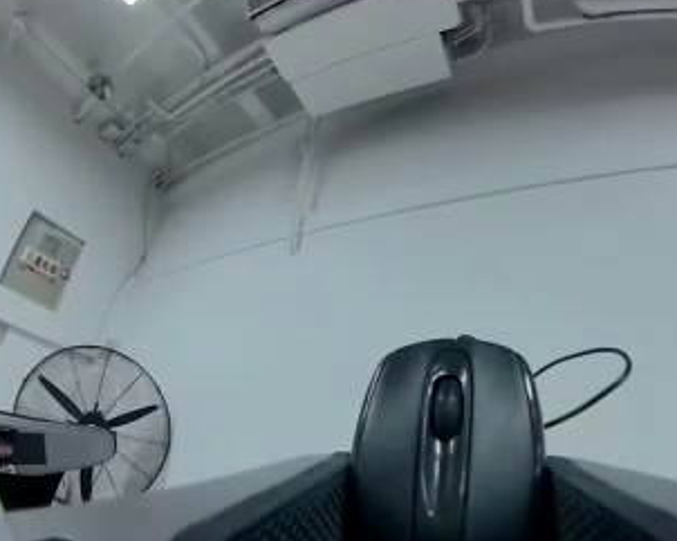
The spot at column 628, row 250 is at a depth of 84.0 centimeters.
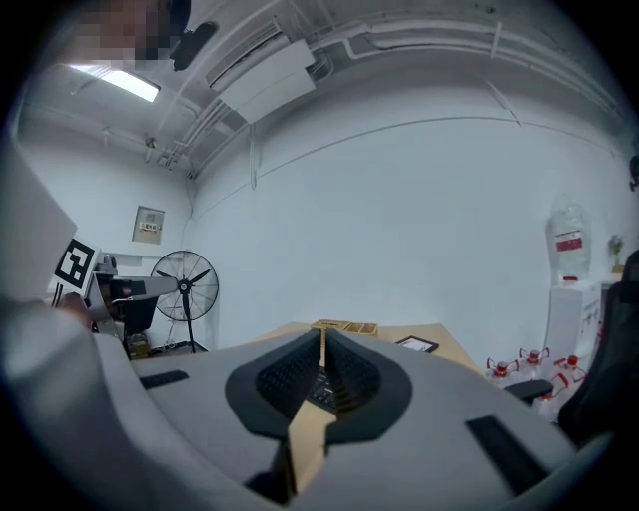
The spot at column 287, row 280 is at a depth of 110.8 centimeters.
